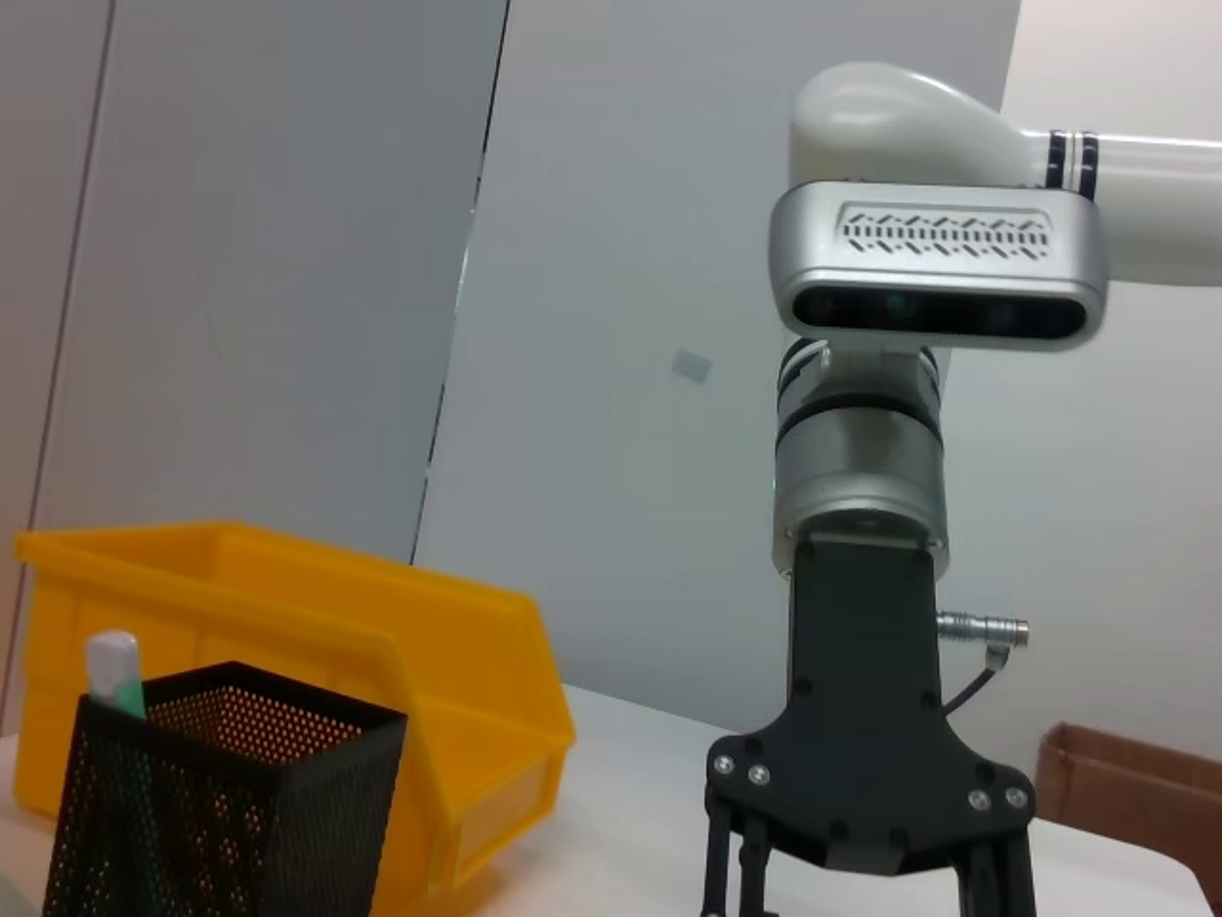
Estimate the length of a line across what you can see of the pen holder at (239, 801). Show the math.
Real span: about 9.6 cm
Opposite edges: (63, 789), (392, 789)
Span in the image = 392 - 63 = 329 px
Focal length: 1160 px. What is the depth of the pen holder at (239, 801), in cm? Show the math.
Distance from the camera = focal length * real span / span in the image = 1160 * 9.6 / 329 = 33.8 cm
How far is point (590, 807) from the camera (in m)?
0.65
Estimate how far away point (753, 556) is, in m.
0.96
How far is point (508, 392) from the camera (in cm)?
96.5
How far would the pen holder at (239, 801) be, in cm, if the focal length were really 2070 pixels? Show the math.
Distance from the camera = focal length * real span / span in the image = 2070 * 9.6 / 329 = 60.4 cm
